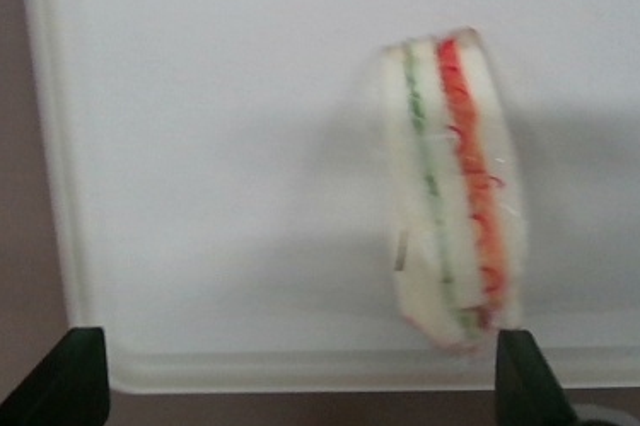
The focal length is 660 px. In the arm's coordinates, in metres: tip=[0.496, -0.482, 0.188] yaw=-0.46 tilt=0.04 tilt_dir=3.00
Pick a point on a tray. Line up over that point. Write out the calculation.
Tray: at (217, 50)
Where the gripper would land: (343, 165)
Gap right in the picture ≈ -0.061 m
Gap up in the picture ≈ 0.061 m
Picture right, in the arm's axes = (cos(yaw), sin(yaw)) = (cos(-0.46), sin(-0.46)) = (0.896, -0.444)
Picture up, in the arm's axes = (-sin(yaw), cos(yaw)) = (0.444, 0.896)
Move = gap right × picture right + gap up × picture up = -0.061 × (0.896, -0.444) + 0.061 × (0.444, 0.896) = (-0.028, 0.082) m
Target = tip + move = (0.496, -0.482) + (-0.028, 0.082) = (0.468, -0.400) m
Distance to move = √((-0.028)² + 0.082²) = 0.087 m
Lined up before the move (within 0.02 m)? 0.087 ≥ 0.02, so no
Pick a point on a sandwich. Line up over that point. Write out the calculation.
Sandwich: at (454, 195)
Where the gripper would land: (343, 165)
Gap right in the picture ≈ 0.053 m
Gap up in the picture ≈ -0.004 m
Picture right, in the arm's axes = (cos(yaw), sin(yaw)) = (cos(-0.46), sin(-0.46)) = (0.896, -0.444)
Picture up, in the arm's axes = (-sin(yaw), cos(yaw)) = (0.444, 0.896)
Move = gap right × picture right + gap up × picture up = 0.053 × (0.896, -0.444) + (-0.004) × (0.444, 0.896) = (0.046, -0.027) m
Target = tip + move = (0.496, -0.482) + (0.046, -0.027) = (0.542, -0.509) m
Distance to move = √(0.046² + (-0.027)²) = 0.053 m
Lined up before the move (within 0.02 m)? 0.053 ≥ 0.02, so no
